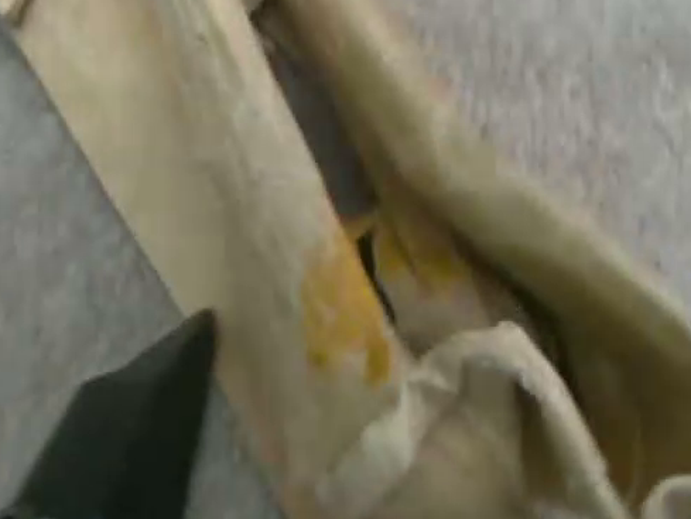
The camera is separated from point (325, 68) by 125 mm.
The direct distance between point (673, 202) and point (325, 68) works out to 105 mm.
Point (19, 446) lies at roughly 125 mm from the camera.
